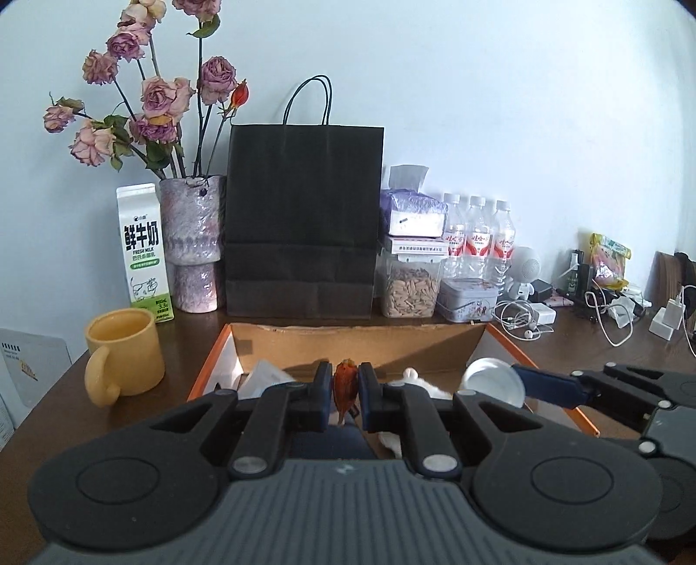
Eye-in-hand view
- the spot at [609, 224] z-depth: 690 millimeters.
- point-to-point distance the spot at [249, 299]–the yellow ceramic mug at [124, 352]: 267 millimeters.
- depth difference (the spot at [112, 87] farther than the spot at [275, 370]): 205 millimeters.
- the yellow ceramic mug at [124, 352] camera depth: 293 millimeters.
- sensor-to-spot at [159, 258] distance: 468 millimeters.
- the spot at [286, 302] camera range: 550 millimeters.
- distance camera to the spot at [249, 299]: 543 millimeters.
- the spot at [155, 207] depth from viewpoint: 439 millimeters.
